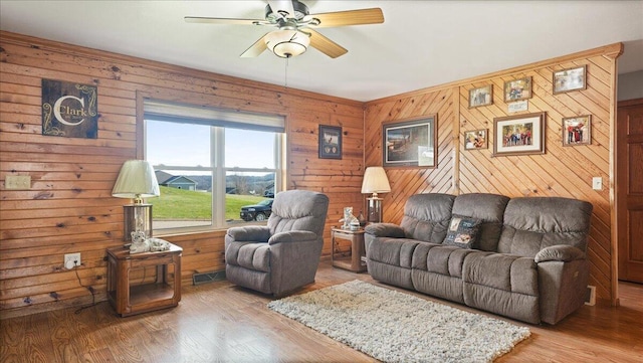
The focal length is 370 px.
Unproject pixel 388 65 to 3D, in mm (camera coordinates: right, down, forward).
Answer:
(723, -1250, 4004)

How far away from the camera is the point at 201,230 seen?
4312 mm

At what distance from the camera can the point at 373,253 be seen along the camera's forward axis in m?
4.16

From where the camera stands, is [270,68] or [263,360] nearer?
[263,360]

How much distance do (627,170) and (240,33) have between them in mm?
4568

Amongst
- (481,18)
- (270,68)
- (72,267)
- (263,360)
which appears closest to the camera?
(263,360)

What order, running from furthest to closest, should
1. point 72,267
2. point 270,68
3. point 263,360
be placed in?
point 270,68, point 72,267, point 263,360

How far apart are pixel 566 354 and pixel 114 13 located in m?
3.99

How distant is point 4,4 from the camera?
8.56 feet

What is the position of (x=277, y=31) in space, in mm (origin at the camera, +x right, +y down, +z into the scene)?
(-306, -1049, 2594)

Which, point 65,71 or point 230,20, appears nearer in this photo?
point 230,20

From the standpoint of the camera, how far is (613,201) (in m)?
3.40

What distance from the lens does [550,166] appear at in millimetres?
3844

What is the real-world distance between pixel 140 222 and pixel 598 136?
442cm

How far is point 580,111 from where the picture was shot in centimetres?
362

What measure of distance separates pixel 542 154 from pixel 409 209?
5.09 ft

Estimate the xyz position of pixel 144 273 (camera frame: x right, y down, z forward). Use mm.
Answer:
(-1814, 935, 3785)

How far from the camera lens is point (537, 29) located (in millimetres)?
3018

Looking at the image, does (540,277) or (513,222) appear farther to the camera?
(513,222)

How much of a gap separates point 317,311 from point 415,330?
845 mm

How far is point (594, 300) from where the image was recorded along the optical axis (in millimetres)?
3463

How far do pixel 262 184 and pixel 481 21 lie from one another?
10.4 ft

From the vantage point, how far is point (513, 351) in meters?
2.51
